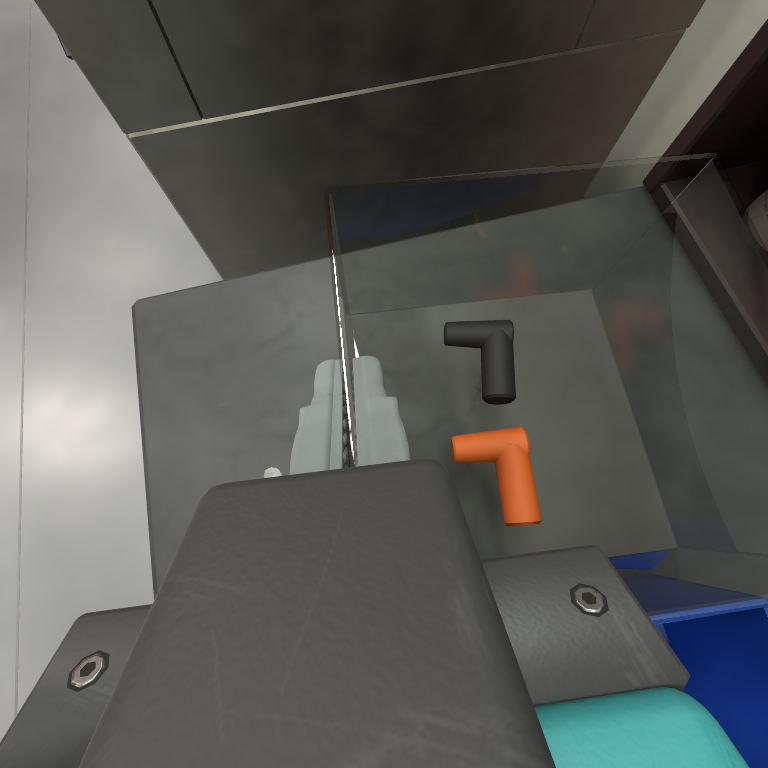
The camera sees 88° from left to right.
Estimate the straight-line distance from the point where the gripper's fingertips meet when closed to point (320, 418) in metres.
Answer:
0.049

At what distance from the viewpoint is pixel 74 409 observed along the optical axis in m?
1.130

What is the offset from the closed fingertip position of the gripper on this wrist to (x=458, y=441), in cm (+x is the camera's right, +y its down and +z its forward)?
(5.3, 3.3, 3.8)

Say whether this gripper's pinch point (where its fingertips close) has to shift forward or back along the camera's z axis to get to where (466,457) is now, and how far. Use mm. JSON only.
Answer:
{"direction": "forward", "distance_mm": 36}

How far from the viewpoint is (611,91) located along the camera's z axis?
2.090ft

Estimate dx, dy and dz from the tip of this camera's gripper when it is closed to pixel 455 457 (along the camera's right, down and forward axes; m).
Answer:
(0.051, 0.042, 0.037)

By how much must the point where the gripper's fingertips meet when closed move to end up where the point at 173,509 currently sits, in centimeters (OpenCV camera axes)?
(-11.1, 7.8, 6.7)

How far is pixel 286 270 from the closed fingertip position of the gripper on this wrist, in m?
0.155

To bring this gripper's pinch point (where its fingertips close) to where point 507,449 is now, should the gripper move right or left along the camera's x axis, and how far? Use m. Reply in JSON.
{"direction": "right", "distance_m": 0.077}

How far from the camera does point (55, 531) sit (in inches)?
40.39

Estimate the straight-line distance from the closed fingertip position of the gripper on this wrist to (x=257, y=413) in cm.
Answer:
11.1

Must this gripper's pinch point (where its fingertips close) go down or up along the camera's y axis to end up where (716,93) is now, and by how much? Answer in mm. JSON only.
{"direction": "up", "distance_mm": 176}

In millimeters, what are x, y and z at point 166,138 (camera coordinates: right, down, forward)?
(-286, -323, 520)

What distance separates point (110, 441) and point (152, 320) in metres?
1.041

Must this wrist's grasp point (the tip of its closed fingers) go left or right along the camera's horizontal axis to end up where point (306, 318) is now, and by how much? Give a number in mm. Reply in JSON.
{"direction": "left", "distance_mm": 40}

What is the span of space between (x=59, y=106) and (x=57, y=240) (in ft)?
2.082

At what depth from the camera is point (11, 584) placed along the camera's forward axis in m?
0.986

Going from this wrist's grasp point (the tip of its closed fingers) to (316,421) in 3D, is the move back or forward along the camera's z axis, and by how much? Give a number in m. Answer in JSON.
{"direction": "back", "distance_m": 0.047}

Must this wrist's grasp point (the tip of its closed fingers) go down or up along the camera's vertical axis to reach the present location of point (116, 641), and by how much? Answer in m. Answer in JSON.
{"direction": "down", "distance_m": 0.039}

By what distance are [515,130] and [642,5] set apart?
0.653 ft
